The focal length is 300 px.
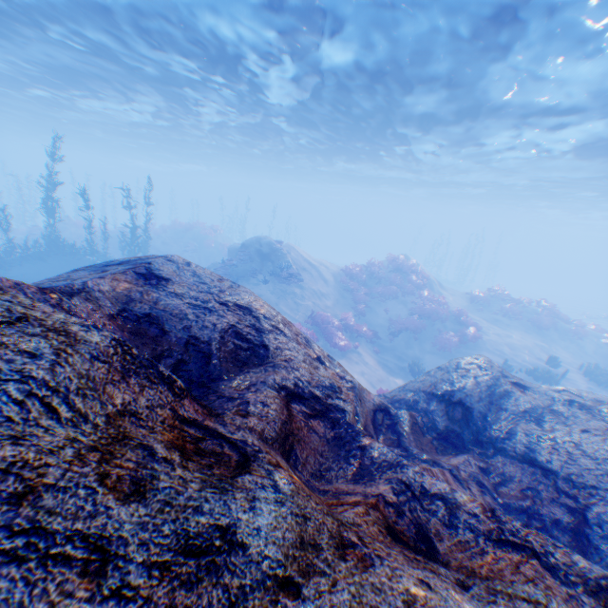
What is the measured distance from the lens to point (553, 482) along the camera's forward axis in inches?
173

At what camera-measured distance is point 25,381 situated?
1.33m

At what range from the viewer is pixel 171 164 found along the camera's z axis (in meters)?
54.6

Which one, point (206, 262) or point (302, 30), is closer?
point (302, 30)

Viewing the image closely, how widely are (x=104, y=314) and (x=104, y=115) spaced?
33.2m

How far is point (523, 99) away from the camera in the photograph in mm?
13789

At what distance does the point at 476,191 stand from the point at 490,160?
16.6 m

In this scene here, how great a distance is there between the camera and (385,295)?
67.6 ft

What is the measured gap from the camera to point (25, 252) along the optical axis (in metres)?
17.0

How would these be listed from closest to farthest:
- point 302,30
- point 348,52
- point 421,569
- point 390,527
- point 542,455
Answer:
point 421,569 < point 390,527 < point 542,455 < point 302,30 < point 348,52

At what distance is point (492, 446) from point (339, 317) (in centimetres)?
1263

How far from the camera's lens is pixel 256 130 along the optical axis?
24953 millimetres

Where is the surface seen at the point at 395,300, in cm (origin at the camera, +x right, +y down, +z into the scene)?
(619, -22, 2053)

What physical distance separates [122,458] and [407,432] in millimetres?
4587

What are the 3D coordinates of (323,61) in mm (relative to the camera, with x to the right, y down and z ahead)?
(828, -10324, 12930)

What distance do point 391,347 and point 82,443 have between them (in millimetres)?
18071

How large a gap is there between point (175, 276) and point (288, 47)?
13.2 meters

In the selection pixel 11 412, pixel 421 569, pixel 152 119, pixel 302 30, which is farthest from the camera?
pixel 152 119

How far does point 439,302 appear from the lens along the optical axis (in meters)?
19.8

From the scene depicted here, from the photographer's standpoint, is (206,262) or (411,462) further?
(206,262)

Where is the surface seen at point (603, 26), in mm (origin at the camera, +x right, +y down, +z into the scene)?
(8773, -8134, 8898)

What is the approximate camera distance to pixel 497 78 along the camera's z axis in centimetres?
1240

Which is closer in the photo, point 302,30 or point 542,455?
point 542,455
